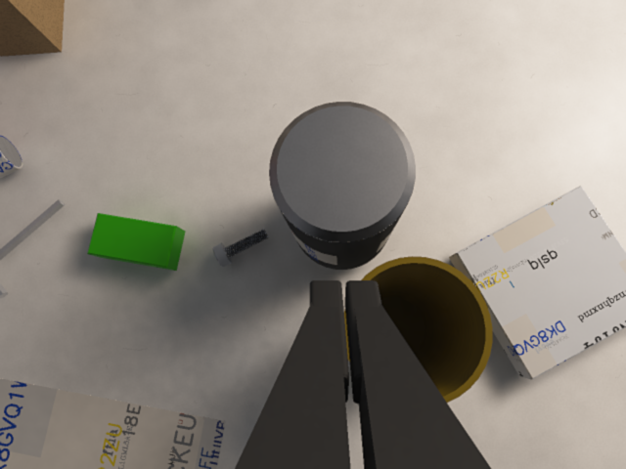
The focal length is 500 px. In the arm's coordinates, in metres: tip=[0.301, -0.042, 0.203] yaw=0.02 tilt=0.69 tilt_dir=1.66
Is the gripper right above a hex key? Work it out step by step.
Hex key: at (27, 233)
Where the gripper would land if it went straight down: (342, 310)
Offset right in the picture ≈ -0.218 m
Offset up in the picture ≈ 0.050 m
Picture right, in the arm's axes = (cos(yaw), sin(yaw)) = (cos(0.02), sin(0.02)) = (1.000, 0.020)
Picture up, in the arm's axes = (-sin(yaw), cos(yaw)) = (-0.020, 1.000)
Move = offset right × picture right + offset up × picture up = -0.218 × (1.000, 0.020) + 0.050 × (-0.020, 1.000) = (-0.219, 0.046) m
Target = tip + move = (0.301, -0.042) + (-0.219, 0.046) = (0.082, 0.004) m
Distance to move = √((-0.219)² + 0.046²) = 0.224 m
Lined up (within 0.02 m)? 0.224 ≥ 0.02, so no
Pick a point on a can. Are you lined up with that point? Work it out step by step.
Can: at (342, 182)
Where the gripper would land if it went straight down: (342, 310)
Offset right in the picture ≈ 0.000 m
Offset up in the picture ≈ 0.052 m
Picture right, in the arm's axes = (cos(yaw), sin(yaw)) = (cos(0.02), sin(0.02)) = (1.000, 0.020)
Picture up, in the arm's axes = (-sin(yaw), cos(yaw)) = (-0.020, 1.000)
Move = offset right × picture right + offset up × picture up = 0.000 × (1.000, 0.020) + 0.052 × (-0.020, 1.000) = (-0.001, 0.052) m
Target = tip + move = (0.301, -0.042) + (-0.001, 0.052) = (0.300, 0.010) m
Distance to move = √((-0.001)² + 0.052²) = 0.052 m
Lined up (within 0.02 m)? 0.052 ≥ 0.02, so no
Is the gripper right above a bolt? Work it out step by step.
Bolt: at (237, 247)
Where the gripper would land if it went straight down: (342, 310)
Offset right in the picture ≈ -0.069 m
Offset up in the picture ≈ 0.040 m
Picture right, in the arm's axes = (cos(yaw), sin(yaw)) = (cos(0.02), sin(0.02)) = (1.000, 0.020)
Picture up, in the arm's axes = (-sin(yaw), cos(yaw)) = (-0.020, 1.000)
Move = offset right × picture right + offset up × picture up = -0.069 × (1.000, 0.020) + 0.040 × (-0.020, 1.000) = (-0.070, 0.039) m
Target = tip + move = (0.301, -0.042) + (-0.070, 0.039) = (0.231, -0.003) m
Distance to move = √((-0.070)² + 0.039²) = 0.080 m
Lined up (within 0.02 m)? 0.080 ≥ 0.02, so no
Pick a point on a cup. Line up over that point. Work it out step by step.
Cup: at (437, 319)
Where the gripper would land if it went straight down: (342, 310)
Offset right in the picture ≈ 0.056 m
Offset up in the picture ≈ -0.006 m
Picture right, in the arm's axes = (cos(yaw), sin(yaw)) = (cos(0.02), sin(0.02)) = (1.000, 0.020)
Picture up, in the arm's axes = (-sin(yaw), cos(yaw)) = (-0.020, 1.000)
Move = offset right × picture right + offset up × picture up = 0.056 × (1.000, 0.020) + (-0.006) × (-0.020, 1.000) = (0.056, -0.005) m
Target = tip + move = (0.301, -0.042) + (0.056, -0.005) = (0.357, -0.047) m
Distance to move = √(0.056² + (-0.005)²) = 0.056 m
Lined up to begin with (within 0.02 m)? 0.056 ≥ 0.02, so no
